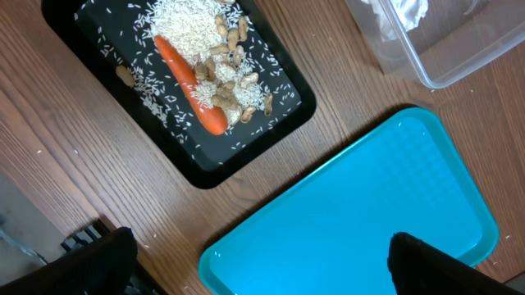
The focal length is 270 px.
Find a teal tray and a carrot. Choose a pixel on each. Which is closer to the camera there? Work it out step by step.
Teal tray: at (394, 187), depth ≈ 39.9 cm
Carrot: at (212, 117), depth ≈ 32.3 cm
Depths: 32.3 < 39.9
Closer: carrot
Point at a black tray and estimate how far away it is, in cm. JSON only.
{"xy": [199, 162], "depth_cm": 36.5}
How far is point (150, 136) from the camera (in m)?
0.328
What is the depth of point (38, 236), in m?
1.255
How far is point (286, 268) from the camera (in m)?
0.423
